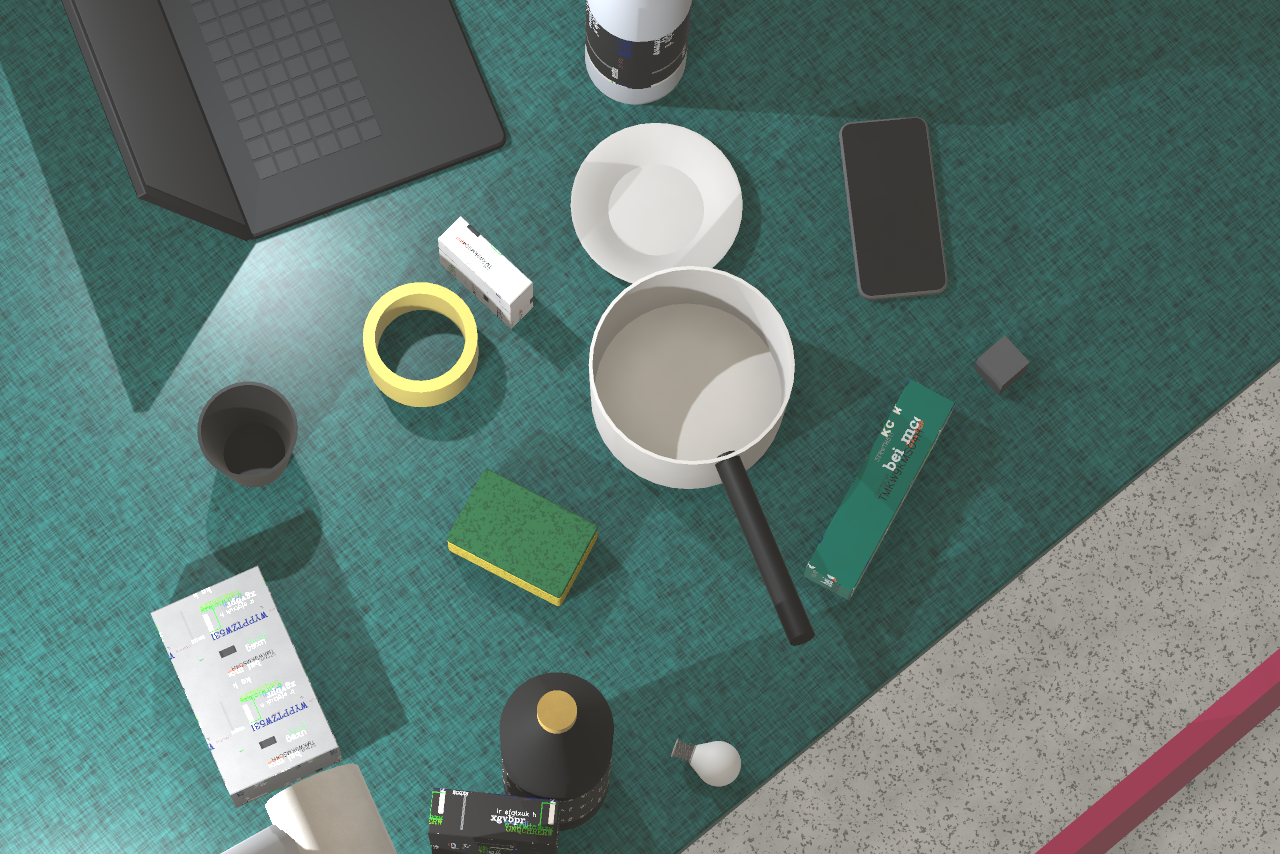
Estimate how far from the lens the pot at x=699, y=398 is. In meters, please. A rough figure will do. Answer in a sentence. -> The camera is 3.2 m from the pot at x=699, y=398.
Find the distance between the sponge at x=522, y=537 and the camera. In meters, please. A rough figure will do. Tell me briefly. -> About 3.2 m from the camera.
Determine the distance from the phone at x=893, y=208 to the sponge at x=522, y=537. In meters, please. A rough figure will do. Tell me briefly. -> Around 0.4 m, point to point.
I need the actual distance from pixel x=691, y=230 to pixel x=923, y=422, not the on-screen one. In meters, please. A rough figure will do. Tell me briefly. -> Around 0.3 m.
